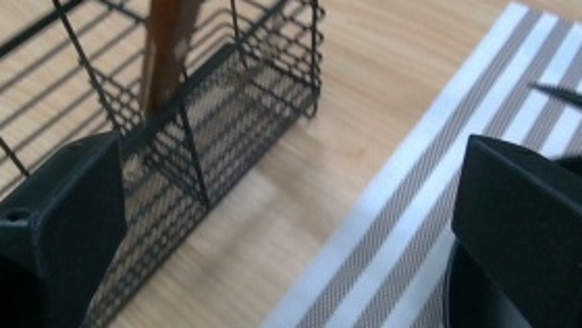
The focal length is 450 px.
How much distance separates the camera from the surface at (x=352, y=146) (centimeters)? About 30.5 cm
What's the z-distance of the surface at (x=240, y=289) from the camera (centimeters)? About 25.2 cm
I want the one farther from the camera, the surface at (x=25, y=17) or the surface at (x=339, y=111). The surface at (x=25, y=17)
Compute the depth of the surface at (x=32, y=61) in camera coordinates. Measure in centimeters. About 35.6 cm
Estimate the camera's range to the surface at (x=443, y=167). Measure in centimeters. About 29.5 cm
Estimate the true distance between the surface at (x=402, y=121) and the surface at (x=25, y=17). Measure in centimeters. About 34.5 cm
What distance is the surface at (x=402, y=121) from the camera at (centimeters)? About 31.6 cm
